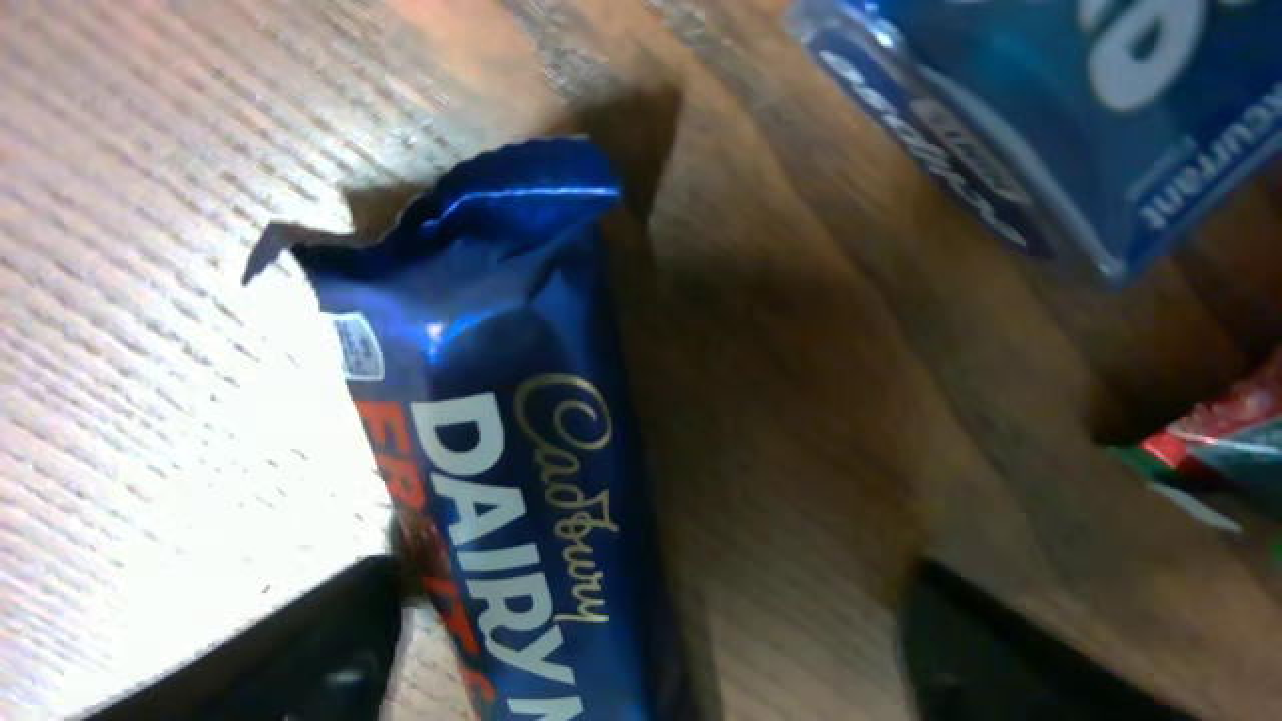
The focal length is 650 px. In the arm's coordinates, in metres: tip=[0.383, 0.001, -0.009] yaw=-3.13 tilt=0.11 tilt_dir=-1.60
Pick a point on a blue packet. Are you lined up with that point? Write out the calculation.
Blue packet: pixel (465, 303)
Spot straight below the gripper: (640, 591)
Gap right in the picture: about -0.017 m
Gap up in the picture: about 0.047 m
Picture right, in the arm's axes = (cos(yaw), sin(yaw)) = (cos(-3.13), sin(-3.13)) = (-1.000, -0.012)
Picture up, in the arm's axes = (-sin(yaw), cos(yaw)) = (0.012, -1.000)
Move = gap right * picture right + gap up * picture up = -0.017 * (-1.000, -0.012) + 0.047 * (0.012, -1.000) = (0.018, -0.047) m
Target = tip + move = (0.383, 0.001) + (0.018, -0.047) = (0.401, -0.046) m
Length of the move = sqrt(0.018^2 + (-0.047)^2) = 0.050 m
Lined up (within 0.02 m)? 0.050 >= 0.02, so no
